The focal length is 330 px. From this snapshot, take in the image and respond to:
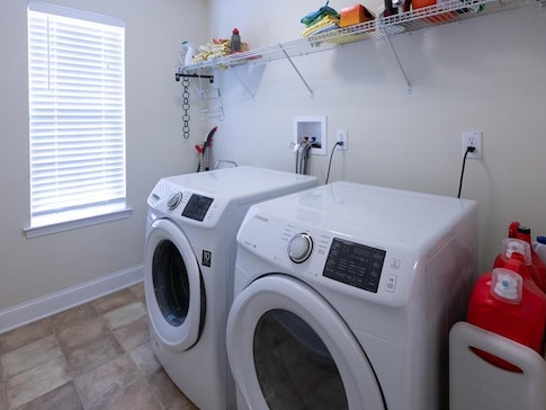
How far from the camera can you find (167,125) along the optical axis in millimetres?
2852

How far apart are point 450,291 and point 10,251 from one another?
8.45ft

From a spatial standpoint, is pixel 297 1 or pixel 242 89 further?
pixel 242 89

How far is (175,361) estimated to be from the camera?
1675 mm

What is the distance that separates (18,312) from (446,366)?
2.59 m

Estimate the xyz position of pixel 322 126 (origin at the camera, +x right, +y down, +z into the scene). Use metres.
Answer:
(0.31, -0.48, 2.00)

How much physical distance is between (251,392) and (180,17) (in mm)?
2819

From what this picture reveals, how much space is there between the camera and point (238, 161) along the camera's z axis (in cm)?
272

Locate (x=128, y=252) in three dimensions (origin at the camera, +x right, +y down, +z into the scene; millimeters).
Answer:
(-1153, 387, 2818)

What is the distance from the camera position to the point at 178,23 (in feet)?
9.16

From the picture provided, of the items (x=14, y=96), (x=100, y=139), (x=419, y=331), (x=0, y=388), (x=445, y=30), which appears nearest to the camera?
(x=419, y=331)

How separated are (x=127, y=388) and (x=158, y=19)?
2.57 meters

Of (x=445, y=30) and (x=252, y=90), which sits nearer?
(x=445, y=30)

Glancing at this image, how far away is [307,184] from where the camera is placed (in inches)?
67.4

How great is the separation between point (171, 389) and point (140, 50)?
7.75 feet

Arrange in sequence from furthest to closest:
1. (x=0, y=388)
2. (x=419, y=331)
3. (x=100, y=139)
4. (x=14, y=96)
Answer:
(x=100, y=139) → (x=14, y=96) → (x=0, y=388) → (x=419, y=331)

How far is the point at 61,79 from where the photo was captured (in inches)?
93.4

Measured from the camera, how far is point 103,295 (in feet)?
8.83

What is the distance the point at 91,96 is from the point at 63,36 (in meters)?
0.39

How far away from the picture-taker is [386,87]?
165 centimetres

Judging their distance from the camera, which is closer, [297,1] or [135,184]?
[297,1]

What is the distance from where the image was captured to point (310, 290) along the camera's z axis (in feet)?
3.06

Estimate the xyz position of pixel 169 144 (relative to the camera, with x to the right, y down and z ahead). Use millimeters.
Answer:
(-859, -510, 2885)
